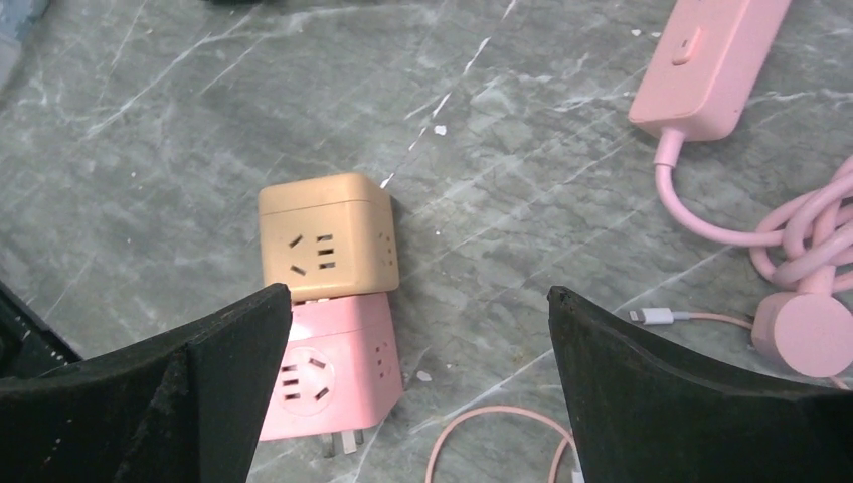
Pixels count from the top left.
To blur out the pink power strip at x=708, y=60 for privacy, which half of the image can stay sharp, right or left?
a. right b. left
b
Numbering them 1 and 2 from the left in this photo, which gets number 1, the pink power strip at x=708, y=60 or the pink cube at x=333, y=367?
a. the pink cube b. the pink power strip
a
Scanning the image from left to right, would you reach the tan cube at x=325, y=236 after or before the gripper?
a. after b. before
b
